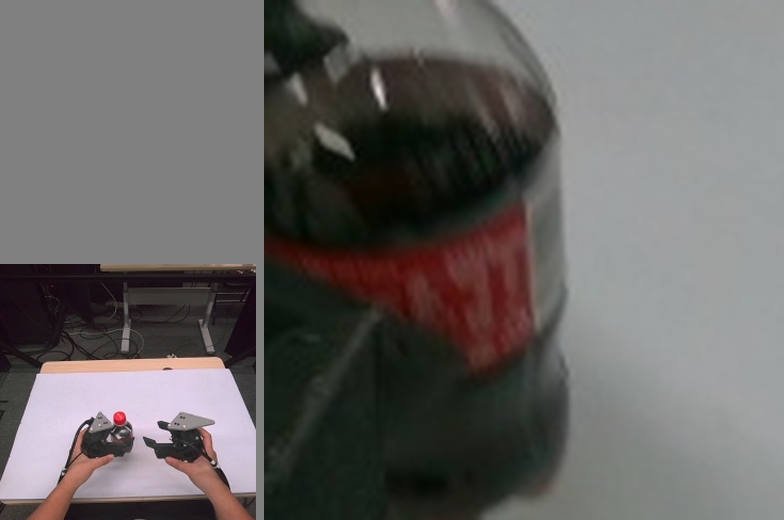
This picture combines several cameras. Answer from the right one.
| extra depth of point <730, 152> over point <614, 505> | 4.9 inches |
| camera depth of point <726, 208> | 14.6 inches |
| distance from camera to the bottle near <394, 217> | 5.9 inches |
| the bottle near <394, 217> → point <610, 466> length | 6.2 inches |
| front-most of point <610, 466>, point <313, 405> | point <313, 405> |
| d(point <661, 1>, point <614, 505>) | 12.1 inches |
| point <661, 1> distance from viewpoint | 19.5 inches |
